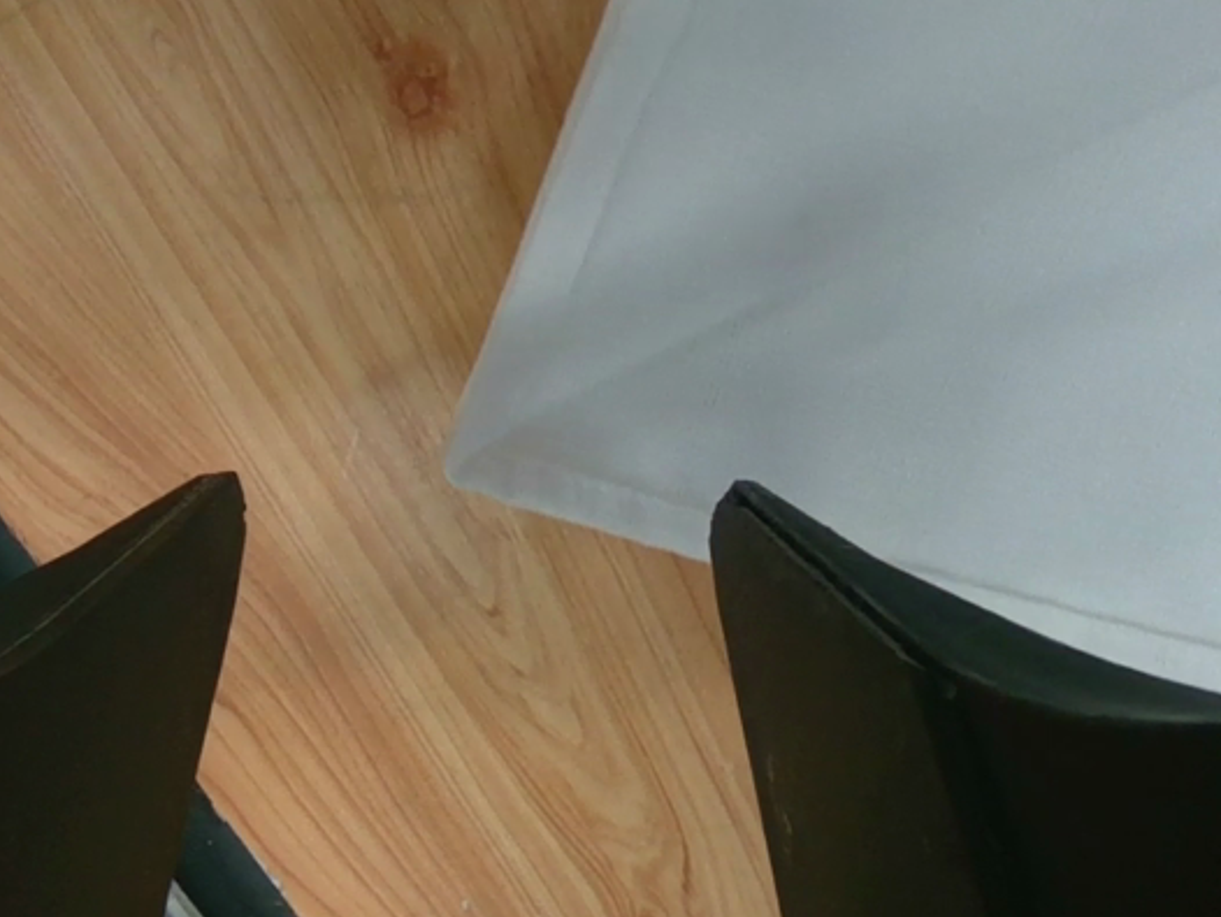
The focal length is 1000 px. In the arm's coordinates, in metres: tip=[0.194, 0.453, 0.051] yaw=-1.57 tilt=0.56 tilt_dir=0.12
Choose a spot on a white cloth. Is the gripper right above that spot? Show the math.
White cloth: pixel (999, 261)
Going straight down, the gripper lands at: (486, 415)
Offset right in the image ≈ 0.086 m
Offset up in the image ≈ 0.030 m
Image right, in the arm's axes = (cos(yaw), sin(yaw)) = (cos(-1.57), sin(-1.57)) = (0.001, -1.000)
Image up, in the arm's axes = (-sin(yaw), cos(yaw)) = (1.000, 0.001)
Move = offset right × image right + offset up × image up = 0.086 × (0.001, -1.000) + 0.030 × (1.000, 0.001) = (0.030, -0.086) m
Target = tip + move = (0.194, 0.453) + (0.030, -0.086) = (0.224, 0.367) m
Length of the move = √(0.030² + (-0.086)²) = 0.091 m
Lined up (within 0.02 m)? 0.091 ≥ 0.02, so no
